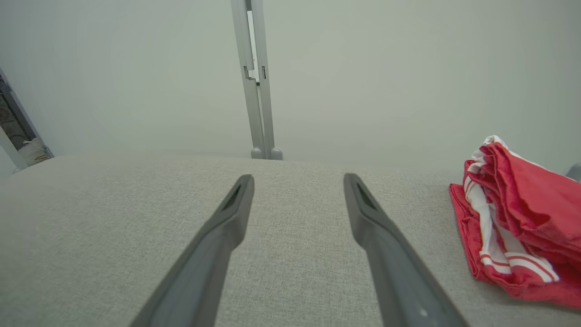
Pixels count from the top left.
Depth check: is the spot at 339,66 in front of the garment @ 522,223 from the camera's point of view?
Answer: No.
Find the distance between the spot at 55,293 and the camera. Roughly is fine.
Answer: 21 cm.
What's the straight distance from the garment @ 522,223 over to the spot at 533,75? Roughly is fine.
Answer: 60 cm.
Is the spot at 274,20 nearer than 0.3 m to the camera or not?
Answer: No.
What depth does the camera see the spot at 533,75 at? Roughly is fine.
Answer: 53 cm.
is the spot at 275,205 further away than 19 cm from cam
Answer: Yes.
